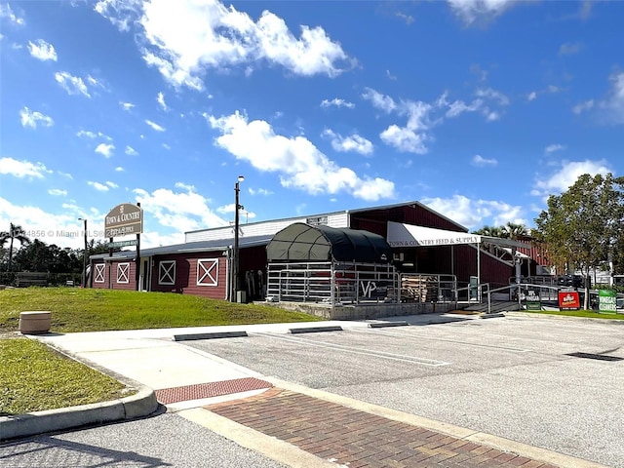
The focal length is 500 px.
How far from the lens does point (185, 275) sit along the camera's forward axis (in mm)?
28562

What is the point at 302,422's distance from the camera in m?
5.52

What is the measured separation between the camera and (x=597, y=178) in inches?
954

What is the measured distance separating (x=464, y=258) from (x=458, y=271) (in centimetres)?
98

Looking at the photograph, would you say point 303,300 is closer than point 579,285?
Yes

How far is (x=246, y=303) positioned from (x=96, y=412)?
688 inches

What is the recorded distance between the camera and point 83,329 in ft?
46.4

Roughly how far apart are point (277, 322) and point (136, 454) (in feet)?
43.2

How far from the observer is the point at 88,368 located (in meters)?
7.91

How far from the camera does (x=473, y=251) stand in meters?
34.2

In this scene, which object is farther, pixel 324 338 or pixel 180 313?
pixel 180 313

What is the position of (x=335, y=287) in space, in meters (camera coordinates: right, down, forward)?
(1.00, 2.23, 21.06)

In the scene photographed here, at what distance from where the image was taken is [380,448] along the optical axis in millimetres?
4715

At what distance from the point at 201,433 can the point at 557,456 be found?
3.42 meters

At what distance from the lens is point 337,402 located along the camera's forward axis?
21.1 feet

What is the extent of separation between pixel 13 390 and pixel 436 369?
21.6 feet

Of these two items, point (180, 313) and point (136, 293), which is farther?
point (136, 293)

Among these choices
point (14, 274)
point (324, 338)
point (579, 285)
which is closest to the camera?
point (324, 338)

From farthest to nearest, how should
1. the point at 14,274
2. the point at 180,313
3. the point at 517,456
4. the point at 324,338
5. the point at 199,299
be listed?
the point at 14,274, the point at 199,299, the point at 180,313, the point at 324,338, the point at 517,456

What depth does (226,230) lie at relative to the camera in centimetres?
4000

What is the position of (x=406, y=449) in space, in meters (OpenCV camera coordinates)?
(0.88, 2.01, 4.68)

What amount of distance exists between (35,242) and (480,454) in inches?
2916

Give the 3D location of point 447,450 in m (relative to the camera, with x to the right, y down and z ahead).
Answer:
(1.26, 2.02, 4.67)
